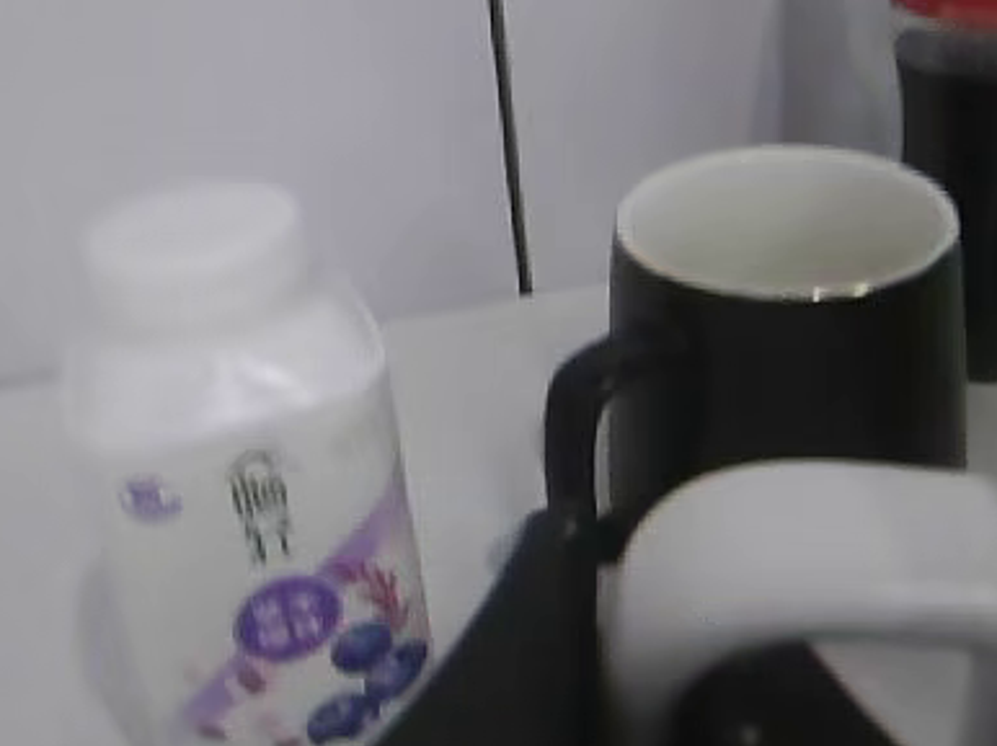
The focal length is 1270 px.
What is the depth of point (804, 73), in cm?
45.0
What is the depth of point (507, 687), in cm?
8.6
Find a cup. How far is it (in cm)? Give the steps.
Location: (812, 295)
Endpoints: (554, 382), (959, 278)
Size in the image = √((959 - 554)² + (382 - 278)²) = 418 px
Physical size ≈ 9.4 cm
Distance from the camera = focal length × physical size / size in the image = 1270 × 9.4 / 418 = 28.6 cm
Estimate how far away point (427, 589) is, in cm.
31.5
